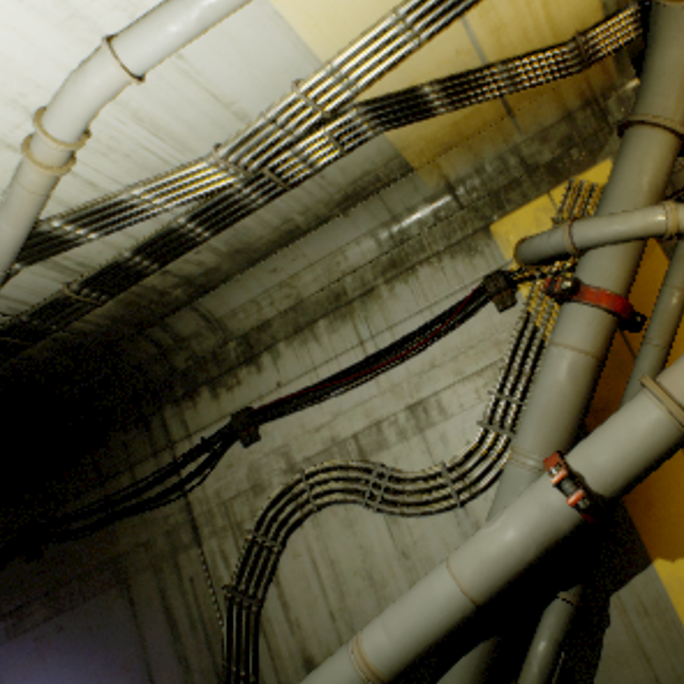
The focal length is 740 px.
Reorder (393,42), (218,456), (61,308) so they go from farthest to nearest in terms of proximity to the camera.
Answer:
(218,456) > (61,308) > (393,42)

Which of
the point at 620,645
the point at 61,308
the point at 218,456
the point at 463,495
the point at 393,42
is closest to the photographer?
the point at 393,42

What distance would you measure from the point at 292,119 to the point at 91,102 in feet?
4.88

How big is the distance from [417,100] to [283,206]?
166 centimetres

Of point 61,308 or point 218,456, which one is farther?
point 218,456

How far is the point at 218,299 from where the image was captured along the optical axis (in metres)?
8.15

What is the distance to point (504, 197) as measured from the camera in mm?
7168

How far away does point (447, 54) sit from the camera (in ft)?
19.4

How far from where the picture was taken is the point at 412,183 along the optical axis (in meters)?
7.35

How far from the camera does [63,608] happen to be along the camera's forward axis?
8540 millimetres

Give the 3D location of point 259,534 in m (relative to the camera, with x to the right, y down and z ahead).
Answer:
(-0.76, 1.93, 7.51)

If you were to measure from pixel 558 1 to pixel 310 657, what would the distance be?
6.20 m

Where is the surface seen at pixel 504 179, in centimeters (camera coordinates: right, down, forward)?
(164, -161, 720)

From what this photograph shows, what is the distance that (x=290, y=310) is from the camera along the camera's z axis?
803cm

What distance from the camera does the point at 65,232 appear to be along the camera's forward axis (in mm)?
6211

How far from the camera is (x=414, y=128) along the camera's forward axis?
663cm

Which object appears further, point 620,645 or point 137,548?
point 137,548

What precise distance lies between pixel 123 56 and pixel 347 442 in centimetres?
403

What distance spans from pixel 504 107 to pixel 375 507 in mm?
3934

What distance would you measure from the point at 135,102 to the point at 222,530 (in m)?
4.33

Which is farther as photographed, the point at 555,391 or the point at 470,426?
the point at 470,426

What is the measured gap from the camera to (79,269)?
6970 mm

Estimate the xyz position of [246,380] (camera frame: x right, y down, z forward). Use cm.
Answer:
(-96, 42, 810)
